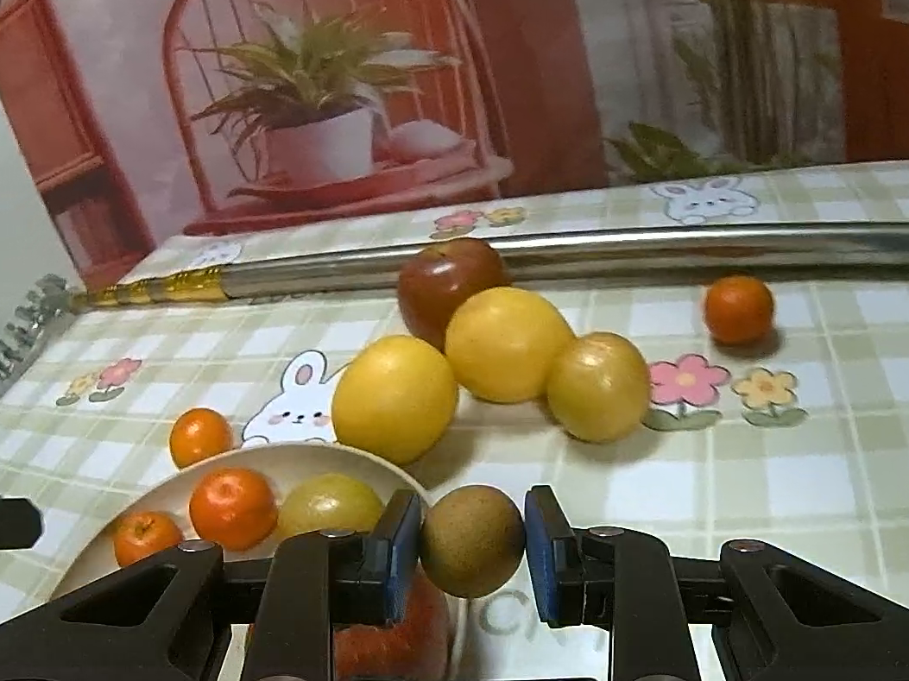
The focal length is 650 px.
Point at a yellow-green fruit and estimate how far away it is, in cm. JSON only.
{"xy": [475, 533], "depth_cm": 13.0}
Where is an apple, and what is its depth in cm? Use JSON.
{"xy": [441, 276], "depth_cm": 33.8}
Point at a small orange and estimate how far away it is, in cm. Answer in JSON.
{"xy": [739, 304], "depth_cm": 29.8}
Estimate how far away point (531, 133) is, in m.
0.704
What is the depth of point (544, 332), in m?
0.296
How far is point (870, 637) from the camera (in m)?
0.060
